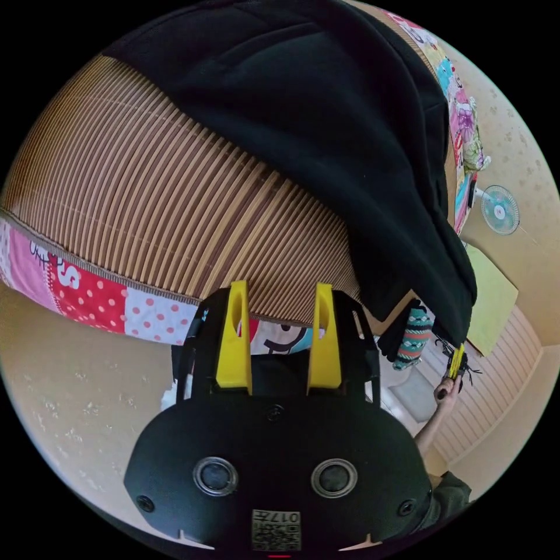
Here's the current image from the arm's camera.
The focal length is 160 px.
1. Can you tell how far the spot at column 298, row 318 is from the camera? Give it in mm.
About 322 millimetres.
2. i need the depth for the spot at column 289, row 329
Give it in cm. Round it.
About 33 centimetres.
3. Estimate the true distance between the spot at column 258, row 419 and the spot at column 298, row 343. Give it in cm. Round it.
About 34 centimetres.
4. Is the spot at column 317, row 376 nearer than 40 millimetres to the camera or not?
No.
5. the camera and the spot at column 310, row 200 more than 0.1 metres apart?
Yes.
